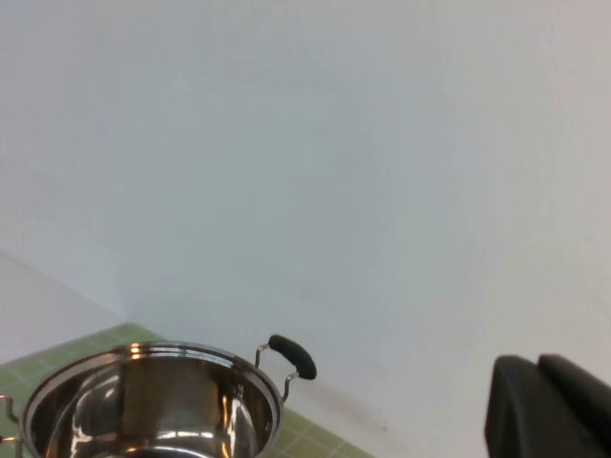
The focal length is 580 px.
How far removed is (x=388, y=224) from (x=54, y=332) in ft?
1.720

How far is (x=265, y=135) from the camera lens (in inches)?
26.28

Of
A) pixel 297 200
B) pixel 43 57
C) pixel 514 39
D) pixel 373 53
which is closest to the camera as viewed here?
pixel 514 39

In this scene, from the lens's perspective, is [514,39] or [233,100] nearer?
[514,39]

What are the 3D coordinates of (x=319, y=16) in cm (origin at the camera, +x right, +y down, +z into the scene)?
(1.6, -22.4, 58.0)

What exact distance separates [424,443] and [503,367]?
23.19 inches

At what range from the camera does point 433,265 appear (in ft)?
1.933

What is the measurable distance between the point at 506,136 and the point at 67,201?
70.4 cm

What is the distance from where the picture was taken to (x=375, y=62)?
1.820ft

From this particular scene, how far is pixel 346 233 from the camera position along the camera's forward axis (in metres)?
0.642

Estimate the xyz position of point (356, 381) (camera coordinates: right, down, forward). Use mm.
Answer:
(63, 167, 692)

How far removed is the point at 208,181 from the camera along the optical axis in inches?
29.22

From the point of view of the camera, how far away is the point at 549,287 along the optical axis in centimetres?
52.5

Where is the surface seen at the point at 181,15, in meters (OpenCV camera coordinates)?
(-0.144, -0.268, 0.691)

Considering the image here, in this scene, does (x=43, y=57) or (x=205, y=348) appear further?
(x=43, y=57)

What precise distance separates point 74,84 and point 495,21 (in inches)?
24.12

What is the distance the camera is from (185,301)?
83.4 cm

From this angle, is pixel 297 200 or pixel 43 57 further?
pixel 43 57

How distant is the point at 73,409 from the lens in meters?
0.549

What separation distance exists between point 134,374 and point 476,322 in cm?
35.0

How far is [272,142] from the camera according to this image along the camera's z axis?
66.5cm

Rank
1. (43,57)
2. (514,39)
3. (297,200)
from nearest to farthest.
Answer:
(514,39), (297,200), (43,57)

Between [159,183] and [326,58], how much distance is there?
0.322 meters
